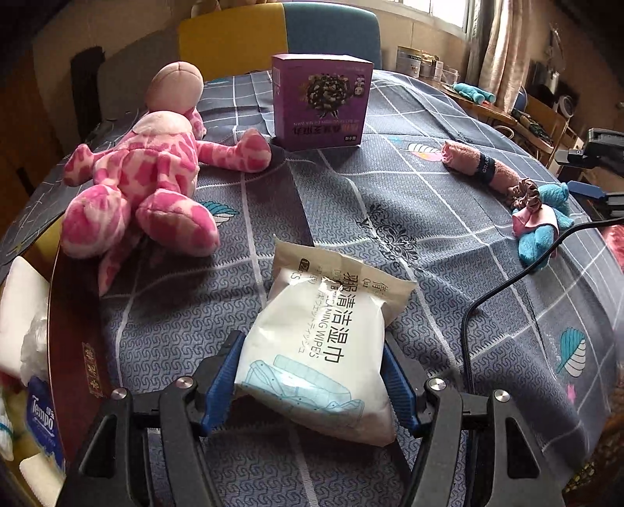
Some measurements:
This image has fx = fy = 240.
Q1. Which has more distance from the camera: the pink spotted plush seen at <144, 183> or pixel <261, 400>?
A1. The pink spotted plush seen at <144, 183>

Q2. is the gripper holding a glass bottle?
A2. no, it's holding a white packet of cleaning wipes.

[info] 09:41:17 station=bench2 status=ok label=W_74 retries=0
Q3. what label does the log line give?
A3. the label in the log line is W_74.

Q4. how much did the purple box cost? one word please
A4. unknown

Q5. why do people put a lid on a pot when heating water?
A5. a lid keeps the heat in so the water boils faster.

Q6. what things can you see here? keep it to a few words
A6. pink spotted plush, purple box, pack of wipes, blue and pink toy, black cable, tablecloth

